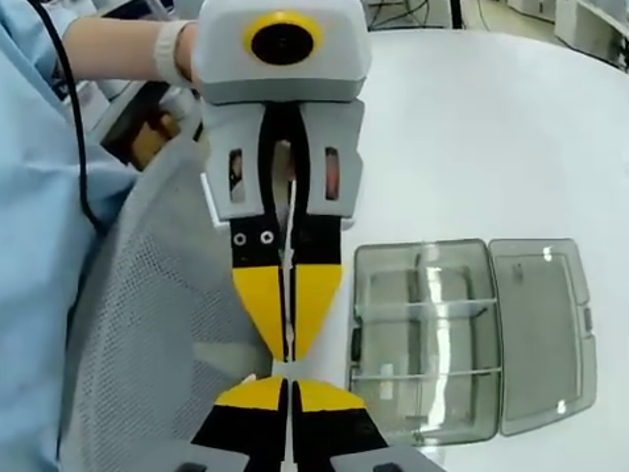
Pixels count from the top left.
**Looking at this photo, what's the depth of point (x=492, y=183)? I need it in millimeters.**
275 mm

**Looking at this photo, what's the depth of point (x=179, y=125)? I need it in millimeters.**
1840 mm

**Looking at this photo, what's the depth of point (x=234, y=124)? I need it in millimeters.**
122 mm

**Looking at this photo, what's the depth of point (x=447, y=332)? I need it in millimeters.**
215 mm

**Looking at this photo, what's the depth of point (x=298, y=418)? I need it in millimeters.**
72 mm

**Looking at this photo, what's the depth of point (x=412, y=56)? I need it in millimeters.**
453 mm

